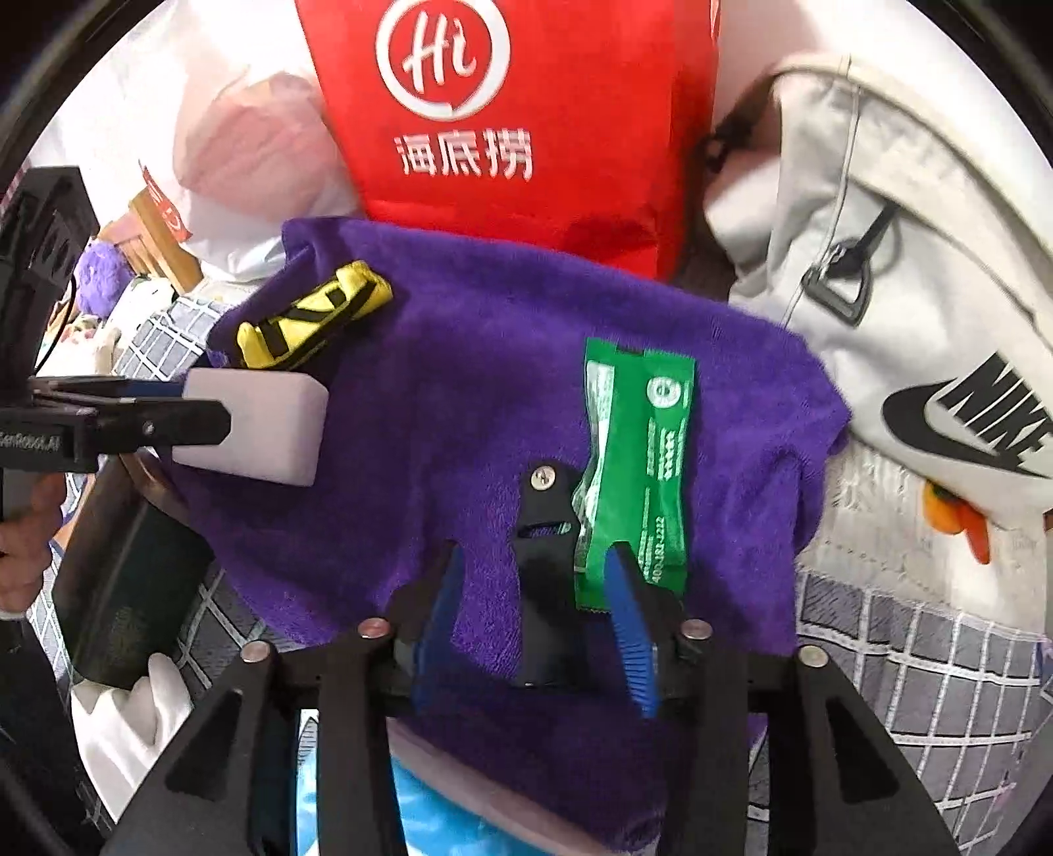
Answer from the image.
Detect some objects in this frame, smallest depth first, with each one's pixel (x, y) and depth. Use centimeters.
green packet: [638, 404]; 18.0 cm
purple towel: [441, 398]; 19.5 cm
black strap: [275, 341]; 20.3 cm
yellow black pouch: [285, 341]; 20.6 cm
black strap: [295, 313]; 22.4 cm

